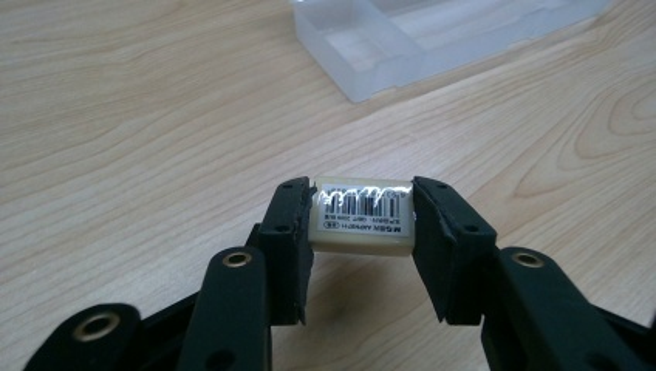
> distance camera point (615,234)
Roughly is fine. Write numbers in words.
fourteen centimetres
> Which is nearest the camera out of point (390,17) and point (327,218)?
point (327,218)
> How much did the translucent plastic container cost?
The photo doesn't show what it cost, so I can't tell.
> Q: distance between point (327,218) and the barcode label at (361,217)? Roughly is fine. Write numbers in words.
one centimetre
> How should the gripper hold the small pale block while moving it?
Firmly by its two ends, without crushing it.
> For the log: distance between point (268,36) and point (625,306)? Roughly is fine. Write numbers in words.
twenty-two centimetres
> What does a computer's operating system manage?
Its hardware, programs and files.
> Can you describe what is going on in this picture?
A black two-fingered gripper is holding a small, pale block with a printed label above a light wood-grain surface. Behind it, near the top of the view, sits a translucent plastic container with divided sections.
